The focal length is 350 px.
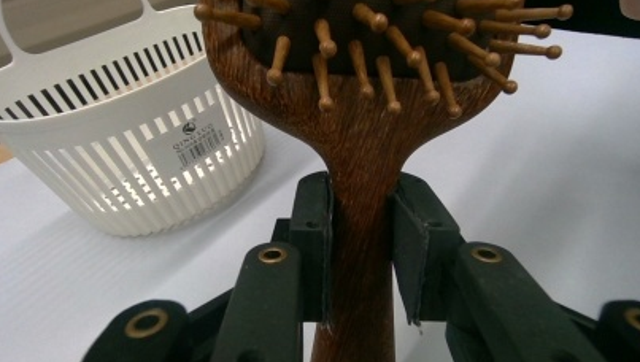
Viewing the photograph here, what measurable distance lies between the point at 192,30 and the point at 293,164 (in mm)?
133

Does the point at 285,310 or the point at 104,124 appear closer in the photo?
the point at 285,310

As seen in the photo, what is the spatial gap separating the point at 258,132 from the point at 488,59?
200 mm

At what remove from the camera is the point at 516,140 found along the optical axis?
0.259 metres

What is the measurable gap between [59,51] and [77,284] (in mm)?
153

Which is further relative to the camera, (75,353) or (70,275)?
(70,275)

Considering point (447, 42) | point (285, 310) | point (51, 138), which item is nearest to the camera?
point (285, 310)

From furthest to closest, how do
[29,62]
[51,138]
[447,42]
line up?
1. [29,62]
2. [51,138]
3. [447,42]

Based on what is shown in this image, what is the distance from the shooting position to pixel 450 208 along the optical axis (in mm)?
221

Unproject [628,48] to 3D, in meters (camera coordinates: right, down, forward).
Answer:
(0.303, -0.130, 0.333)

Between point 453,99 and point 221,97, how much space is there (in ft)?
0.528

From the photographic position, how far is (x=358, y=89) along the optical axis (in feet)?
0.272

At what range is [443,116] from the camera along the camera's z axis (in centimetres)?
8.7

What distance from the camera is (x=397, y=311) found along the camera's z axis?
0.179 metres

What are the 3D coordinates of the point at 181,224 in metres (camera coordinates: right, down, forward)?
(-0.096, 0.030, 0.240)

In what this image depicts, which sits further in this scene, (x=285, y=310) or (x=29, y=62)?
(x=29, y=62)

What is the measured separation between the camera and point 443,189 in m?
0.234

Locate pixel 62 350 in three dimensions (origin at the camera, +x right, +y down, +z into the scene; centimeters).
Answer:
(-13.8, 9.1, 18.6)

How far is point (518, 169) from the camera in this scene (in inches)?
9.38

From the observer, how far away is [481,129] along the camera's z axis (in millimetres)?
274

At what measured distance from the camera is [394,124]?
3.34 inches

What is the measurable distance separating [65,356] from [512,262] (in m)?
0.221
